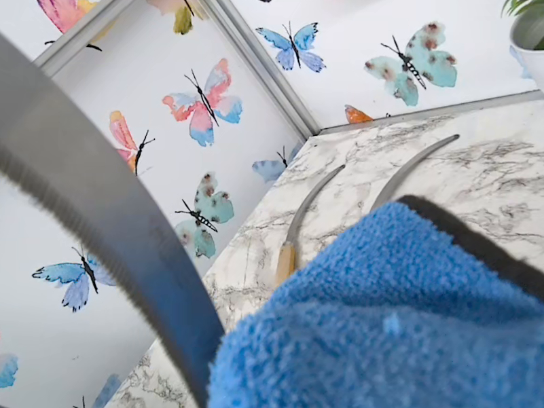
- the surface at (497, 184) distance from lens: 475 mm
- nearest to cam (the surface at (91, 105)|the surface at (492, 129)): The surface at (492, 129)
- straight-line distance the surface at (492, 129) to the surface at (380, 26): 206 mm
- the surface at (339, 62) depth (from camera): 737 mm
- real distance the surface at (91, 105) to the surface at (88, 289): 275 mm
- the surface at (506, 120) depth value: 538 mm
